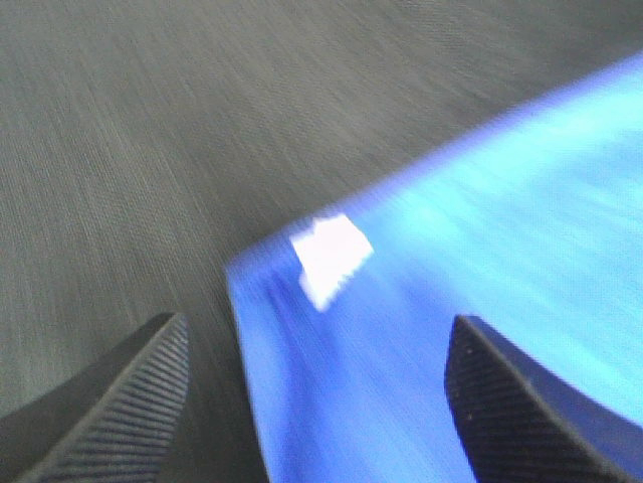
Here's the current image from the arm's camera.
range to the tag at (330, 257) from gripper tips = 8 centimeters.
